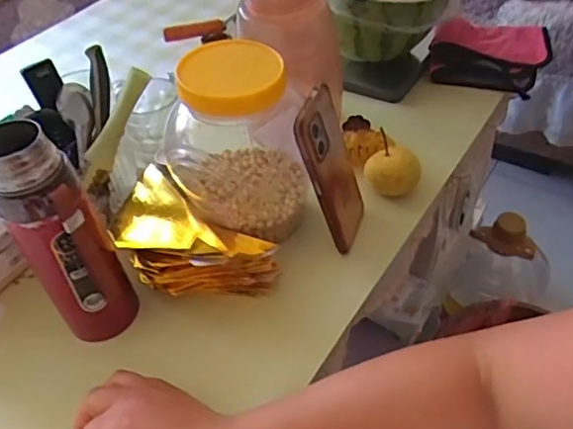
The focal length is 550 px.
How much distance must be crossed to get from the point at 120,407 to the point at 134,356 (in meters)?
0.120

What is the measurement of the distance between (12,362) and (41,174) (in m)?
0.225

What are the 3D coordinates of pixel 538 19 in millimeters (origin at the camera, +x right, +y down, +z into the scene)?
(502, -389, 1080)

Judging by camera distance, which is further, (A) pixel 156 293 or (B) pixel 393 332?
(B) pixel 393 332

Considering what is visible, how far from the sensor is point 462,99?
29.79 inches

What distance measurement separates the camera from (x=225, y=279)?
1.730 feet

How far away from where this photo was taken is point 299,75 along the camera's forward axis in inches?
25.72

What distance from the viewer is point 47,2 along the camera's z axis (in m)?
1.364

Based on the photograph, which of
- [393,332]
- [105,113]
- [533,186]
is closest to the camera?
[105,113]

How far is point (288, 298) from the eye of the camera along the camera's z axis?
1.882 ft

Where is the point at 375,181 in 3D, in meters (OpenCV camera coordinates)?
(0.098, -0.037, 0.605)

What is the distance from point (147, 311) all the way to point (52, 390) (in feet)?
0.355

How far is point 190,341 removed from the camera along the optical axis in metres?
0.540

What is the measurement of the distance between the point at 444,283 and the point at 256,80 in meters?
0.613

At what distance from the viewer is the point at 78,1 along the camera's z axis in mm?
1394

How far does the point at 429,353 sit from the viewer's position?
0.412m

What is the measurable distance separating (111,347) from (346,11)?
1.567ft

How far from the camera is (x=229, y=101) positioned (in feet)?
1.501

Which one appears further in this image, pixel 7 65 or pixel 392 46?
pixel 7 65

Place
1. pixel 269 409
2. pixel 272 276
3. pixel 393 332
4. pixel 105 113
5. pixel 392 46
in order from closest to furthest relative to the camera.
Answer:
pixel 269 409
pixel 272 276
pixel 105 113
pixel 392 46
pixel 393 332

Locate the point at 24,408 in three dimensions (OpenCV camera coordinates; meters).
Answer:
(-0.236, 0.175, 0.502)

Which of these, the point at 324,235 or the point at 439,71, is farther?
the point at 439,71

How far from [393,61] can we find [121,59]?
17.46 inches
